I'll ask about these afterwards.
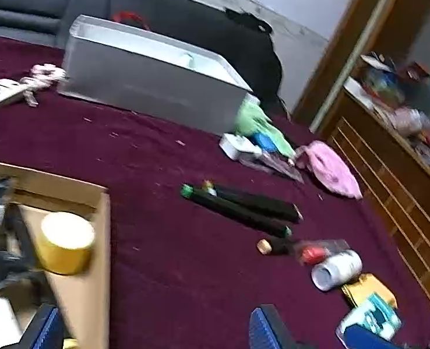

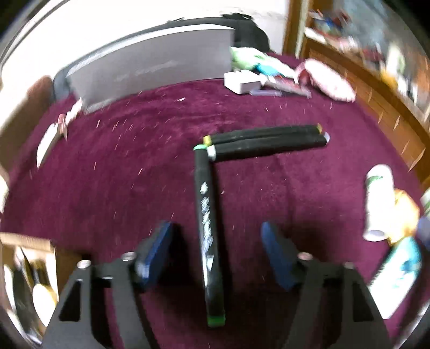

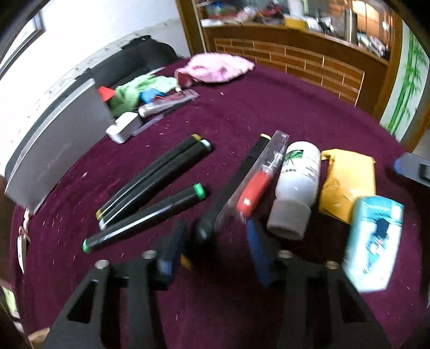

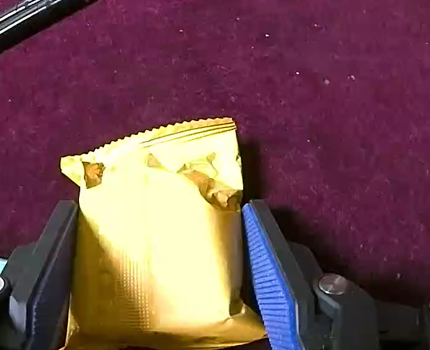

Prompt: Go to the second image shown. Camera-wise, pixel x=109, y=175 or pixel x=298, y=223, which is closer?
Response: pixel x=298, y=223

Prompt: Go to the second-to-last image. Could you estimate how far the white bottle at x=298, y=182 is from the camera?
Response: approx. 107 mm

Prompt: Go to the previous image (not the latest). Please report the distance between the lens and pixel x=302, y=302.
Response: approx. 43 mm

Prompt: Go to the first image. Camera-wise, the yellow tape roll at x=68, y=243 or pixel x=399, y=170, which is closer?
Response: the yellow tape roll at x=68, y=243

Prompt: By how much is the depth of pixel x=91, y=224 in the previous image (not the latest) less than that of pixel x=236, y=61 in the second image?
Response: 132 mm

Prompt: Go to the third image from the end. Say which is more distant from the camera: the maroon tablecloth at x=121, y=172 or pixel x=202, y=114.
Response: pixel x=202, y=114

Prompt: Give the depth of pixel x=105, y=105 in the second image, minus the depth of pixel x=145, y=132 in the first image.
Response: -274 mm

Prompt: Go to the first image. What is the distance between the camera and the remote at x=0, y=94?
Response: approx. 389 mm

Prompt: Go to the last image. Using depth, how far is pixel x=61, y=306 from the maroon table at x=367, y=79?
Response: approx. 128 mm

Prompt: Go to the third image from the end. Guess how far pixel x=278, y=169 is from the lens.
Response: approx. 143 mm

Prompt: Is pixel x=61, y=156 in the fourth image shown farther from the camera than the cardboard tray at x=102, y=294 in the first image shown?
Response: no

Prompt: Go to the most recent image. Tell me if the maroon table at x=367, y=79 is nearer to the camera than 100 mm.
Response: no

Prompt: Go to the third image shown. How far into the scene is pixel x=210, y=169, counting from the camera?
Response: approx. 161 mm

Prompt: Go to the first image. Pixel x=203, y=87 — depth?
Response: approx. 524 mm

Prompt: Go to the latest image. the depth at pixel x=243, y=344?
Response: approx. 109 mm

